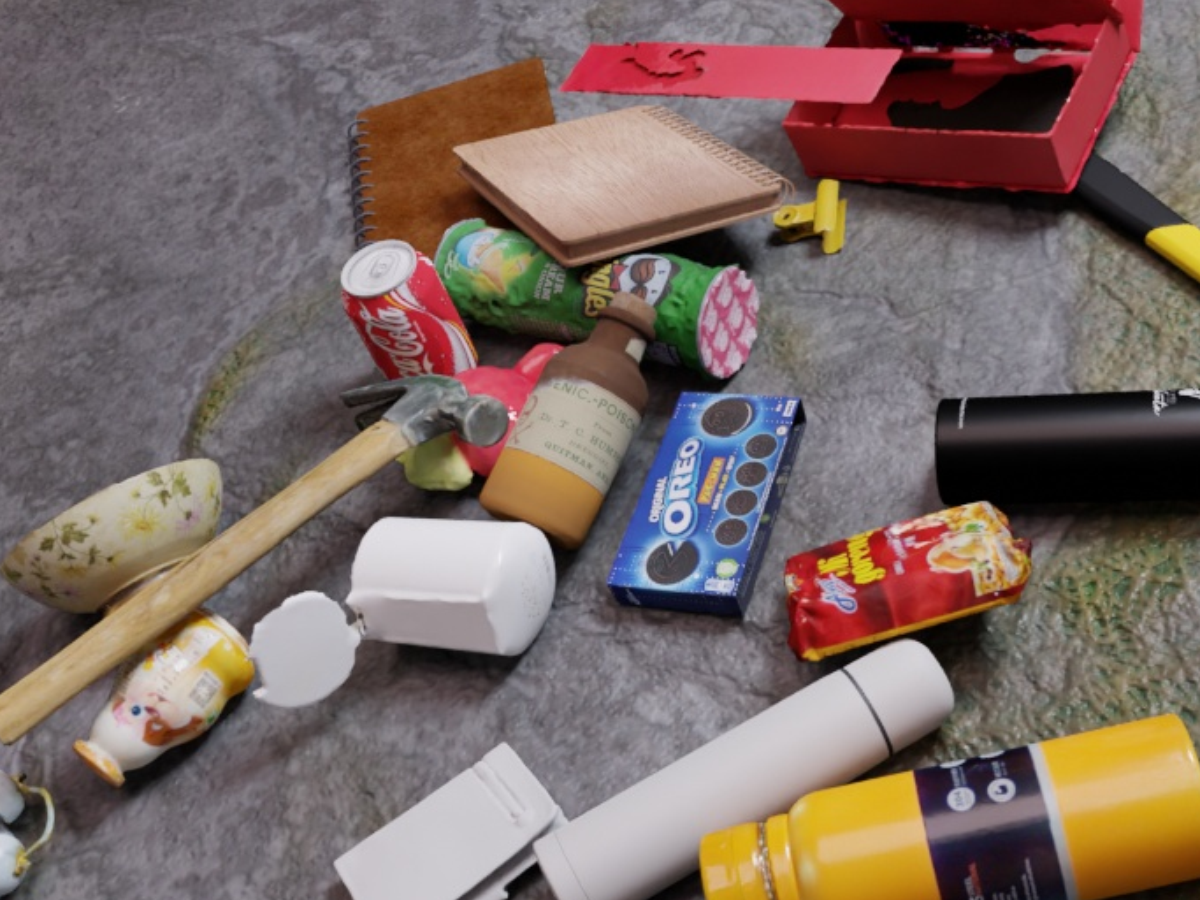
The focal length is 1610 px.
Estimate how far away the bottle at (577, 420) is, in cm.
97.5
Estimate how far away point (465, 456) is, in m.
1.016
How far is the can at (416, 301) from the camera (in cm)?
106.9
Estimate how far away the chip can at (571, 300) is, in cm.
106.9
